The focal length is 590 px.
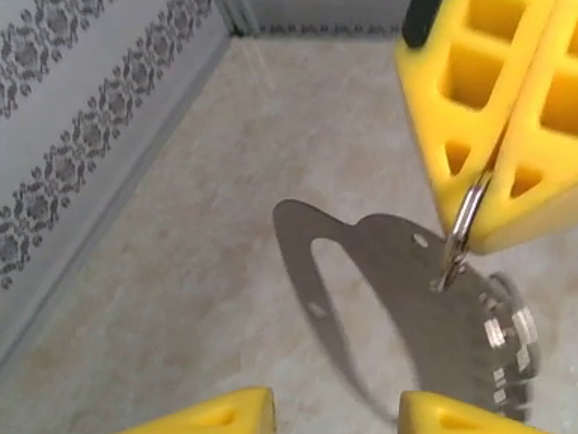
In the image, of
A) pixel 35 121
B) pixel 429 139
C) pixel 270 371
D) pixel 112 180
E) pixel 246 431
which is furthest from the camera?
pixel 112 180

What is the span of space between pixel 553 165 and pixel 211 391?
53.1 cm

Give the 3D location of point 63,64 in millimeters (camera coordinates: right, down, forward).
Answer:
(-273, -187, 736)

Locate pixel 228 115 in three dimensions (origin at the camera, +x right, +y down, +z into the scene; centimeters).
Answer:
(-8.4, -14.3, 83.8)

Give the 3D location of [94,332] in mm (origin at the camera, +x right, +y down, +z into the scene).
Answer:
(-215, 128, 677)

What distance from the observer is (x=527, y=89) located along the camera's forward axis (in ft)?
0.33

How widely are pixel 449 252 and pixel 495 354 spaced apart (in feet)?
0.09

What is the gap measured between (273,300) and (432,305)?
507mm

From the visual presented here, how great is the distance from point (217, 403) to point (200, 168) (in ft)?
2.35

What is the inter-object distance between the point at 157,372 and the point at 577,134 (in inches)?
22.54

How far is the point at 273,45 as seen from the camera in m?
0.91

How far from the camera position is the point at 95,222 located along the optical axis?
2.594 feet

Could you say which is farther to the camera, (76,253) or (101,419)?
(76,253)

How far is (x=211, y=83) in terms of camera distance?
35.31 inches

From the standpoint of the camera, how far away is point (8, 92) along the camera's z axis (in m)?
0.68

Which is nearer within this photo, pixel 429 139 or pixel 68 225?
pixel 429 139

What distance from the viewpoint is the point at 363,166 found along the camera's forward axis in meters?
0.70

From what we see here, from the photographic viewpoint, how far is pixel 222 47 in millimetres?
963

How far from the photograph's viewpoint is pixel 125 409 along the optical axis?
0.60 m

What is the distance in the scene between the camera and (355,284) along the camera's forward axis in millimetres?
605

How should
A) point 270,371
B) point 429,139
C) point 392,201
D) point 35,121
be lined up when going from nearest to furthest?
1. point 429,139
2. point 270,371
3. point 392,201
4. point 35,121

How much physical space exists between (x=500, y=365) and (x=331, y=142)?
0.63 metres
